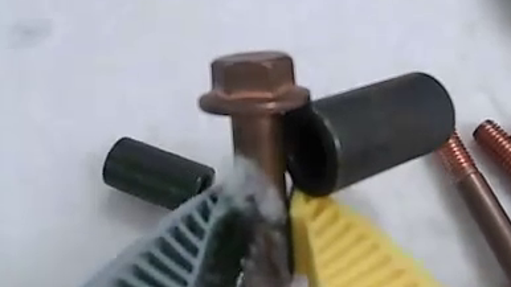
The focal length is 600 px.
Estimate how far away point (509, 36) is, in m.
0.233
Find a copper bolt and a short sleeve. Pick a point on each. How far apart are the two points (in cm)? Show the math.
Copper bolt: pixel (248, 86), depth ≈ 10.7 cm
Short sleeve: pixel (158, 169), depth ≈ 19.8 cm
Offset in the image plane ≈ 4.5 cm
Depth offset = 19.8 - 10.7 = 9.1 cm
Total distance = √(offset in the image plane² + depth offset²) = √(4.5² + 9.1²) = 10.2 cm
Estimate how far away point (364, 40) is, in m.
0.240
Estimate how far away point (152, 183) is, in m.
0.195
